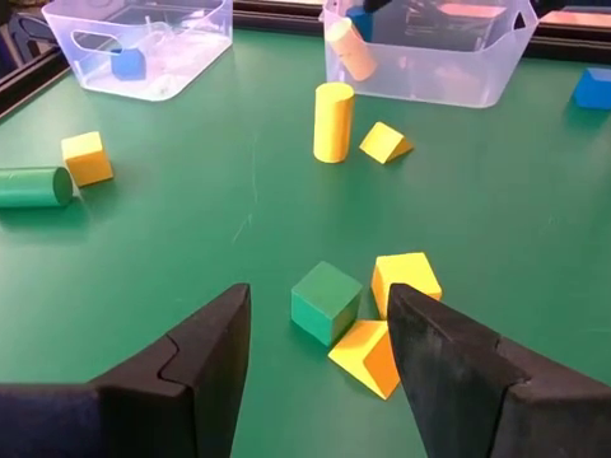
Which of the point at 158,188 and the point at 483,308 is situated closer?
the point at 483,308

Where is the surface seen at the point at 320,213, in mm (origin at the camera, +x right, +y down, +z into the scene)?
(11, -12, 320)

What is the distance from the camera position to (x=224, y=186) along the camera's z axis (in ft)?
1.119

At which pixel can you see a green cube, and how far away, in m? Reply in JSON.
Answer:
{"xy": [325, 302], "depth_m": 0.225}

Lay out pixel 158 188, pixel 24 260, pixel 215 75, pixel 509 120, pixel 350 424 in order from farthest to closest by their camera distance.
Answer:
pixel 215 75
pixel 509 120
pixel 158 188
pixel 24 260
pixel 350 424

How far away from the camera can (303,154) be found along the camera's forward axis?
14.63 inches

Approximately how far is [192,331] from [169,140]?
0.346 meters

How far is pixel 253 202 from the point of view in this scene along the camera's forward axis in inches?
12.89

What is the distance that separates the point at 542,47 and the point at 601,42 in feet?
0.230

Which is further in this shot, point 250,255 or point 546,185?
point 546,185

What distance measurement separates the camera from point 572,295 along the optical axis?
0.269 meters

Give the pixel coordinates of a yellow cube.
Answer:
[405, 276]

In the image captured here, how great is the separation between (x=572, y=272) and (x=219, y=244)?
242mm

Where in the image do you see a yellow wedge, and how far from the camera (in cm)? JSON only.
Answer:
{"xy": [367, 359], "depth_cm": 21.6}

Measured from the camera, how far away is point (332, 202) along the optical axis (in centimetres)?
32.8

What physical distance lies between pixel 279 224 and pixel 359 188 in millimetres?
76

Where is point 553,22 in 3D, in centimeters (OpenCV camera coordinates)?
(33.1, -27.7, 56.6)

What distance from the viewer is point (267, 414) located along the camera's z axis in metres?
0.214

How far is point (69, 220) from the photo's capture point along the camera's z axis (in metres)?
0.312

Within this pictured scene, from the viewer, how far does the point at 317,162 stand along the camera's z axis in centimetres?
36.4
